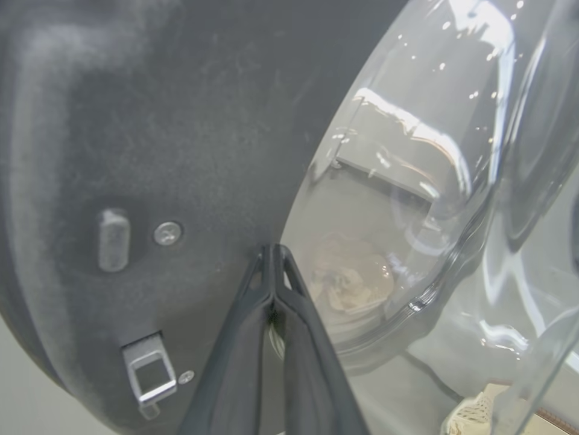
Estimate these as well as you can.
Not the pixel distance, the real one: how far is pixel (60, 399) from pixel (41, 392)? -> ~3.6 centimeters
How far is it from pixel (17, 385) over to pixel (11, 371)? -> ~2.7 centimeters
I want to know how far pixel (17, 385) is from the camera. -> ~45.4 centimeters
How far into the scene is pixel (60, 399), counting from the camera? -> ~46.1 centimeters
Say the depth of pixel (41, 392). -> ~45.9 centimeters
